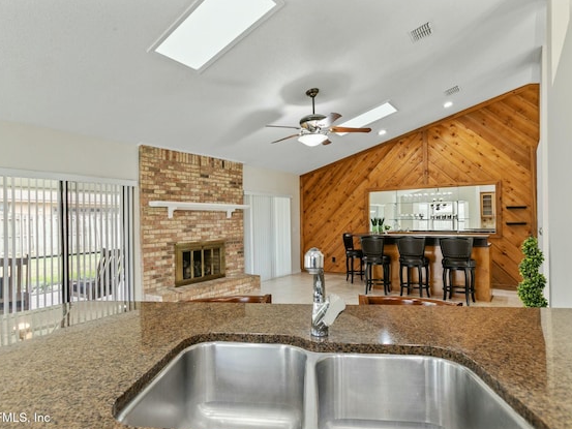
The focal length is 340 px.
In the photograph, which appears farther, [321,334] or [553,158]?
[553,158]

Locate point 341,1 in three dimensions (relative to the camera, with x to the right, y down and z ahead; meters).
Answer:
(0.49, -1.87, 3.01)

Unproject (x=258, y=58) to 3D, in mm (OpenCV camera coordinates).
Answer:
(-296, -1625, 3505)

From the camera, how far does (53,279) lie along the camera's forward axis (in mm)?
3871

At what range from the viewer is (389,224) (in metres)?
7.95

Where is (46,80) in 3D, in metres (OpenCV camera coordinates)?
(-2.29, -1.28, 3.09)

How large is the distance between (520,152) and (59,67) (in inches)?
294

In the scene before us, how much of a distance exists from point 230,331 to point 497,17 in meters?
4.61

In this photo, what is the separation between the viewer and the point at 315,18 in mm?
3127

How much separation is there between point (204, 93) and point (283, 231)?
15.2ft

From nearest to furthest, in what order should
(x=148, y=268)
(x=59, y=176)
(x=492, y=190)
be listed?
1. (x=59, y=176)
2. (x=148, y=268)
3. (x=492, y=190)

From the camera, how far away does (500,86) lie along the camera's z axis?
613 centimetres

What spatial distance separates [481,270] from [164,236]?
16.6 feet

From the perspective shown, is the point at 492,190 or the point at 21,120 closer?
the point at 21,120

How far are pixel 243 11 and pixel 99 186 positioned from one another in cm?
292

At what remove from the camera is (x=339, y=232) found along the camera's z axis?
8.31 metres

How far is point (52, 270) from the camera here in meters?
3.85

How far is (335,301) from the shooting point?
1.16 metres

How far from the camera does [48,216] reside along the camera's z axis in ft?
12.5

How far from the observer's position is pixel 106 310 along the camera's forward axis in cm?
149

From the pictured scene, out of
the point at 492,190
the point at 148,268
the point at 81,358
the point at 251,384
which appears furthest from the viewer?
the point at 492,190

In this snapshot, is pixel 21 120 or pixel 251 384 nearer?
pixel 251 384

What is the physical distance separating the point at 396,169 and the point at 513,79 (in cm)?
262
